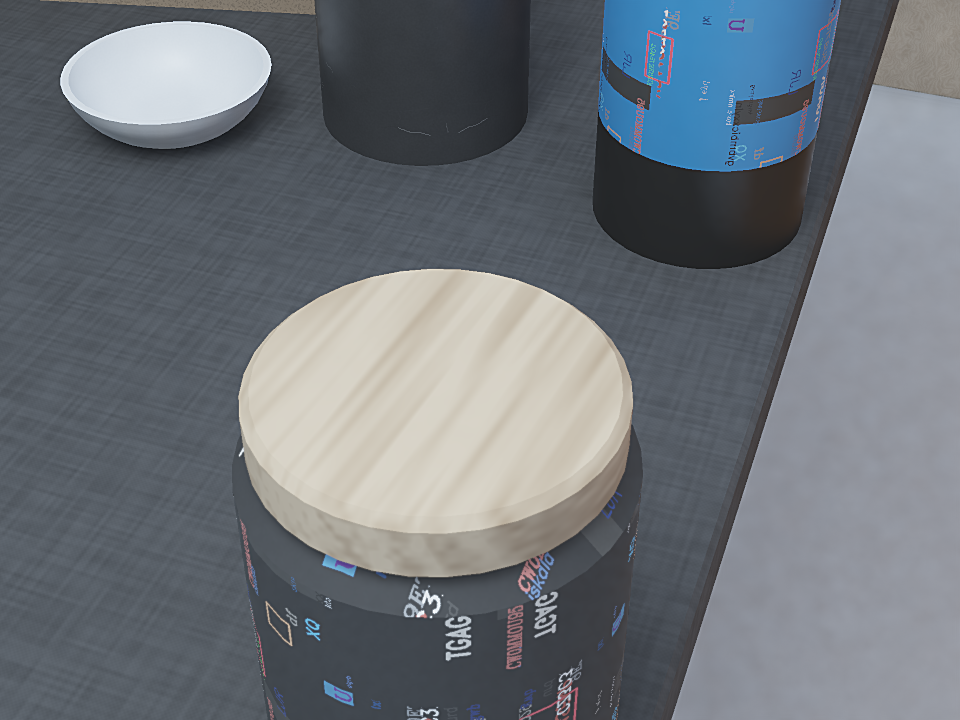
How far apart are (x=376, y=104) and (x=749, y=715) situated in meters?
0.77

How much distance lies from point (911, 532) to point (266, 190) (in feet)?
3.05

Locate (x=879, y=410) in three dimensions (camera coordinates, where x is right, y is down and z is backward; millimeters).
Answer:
(397, 50, -1432)

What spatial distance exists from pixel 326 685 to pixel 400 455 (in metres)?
0.05

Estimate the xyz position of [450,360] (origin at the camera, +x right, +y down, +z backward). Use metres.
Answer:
(-0.006, 0.000, -0.274)

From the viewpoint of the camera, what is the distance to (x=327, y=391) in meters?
0.27

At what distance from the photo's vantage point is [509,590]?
25.4cm

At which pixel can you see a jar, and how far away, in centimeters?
(438,504), 24.5 centimeters

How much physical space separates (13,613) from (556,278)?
210 millimetres

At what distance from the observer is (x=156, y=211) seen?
0.53m

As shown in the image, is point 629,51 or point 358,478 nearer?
point 358,478

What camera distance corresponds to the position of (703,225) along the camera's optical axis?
1.599ft

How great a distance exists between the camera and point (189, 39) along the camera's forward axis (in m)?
0.59

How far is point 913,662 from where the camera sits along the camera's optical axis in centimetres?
119.6

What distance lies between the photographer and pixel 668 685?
0.37 meters

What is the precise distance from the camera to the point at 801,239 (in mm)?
513
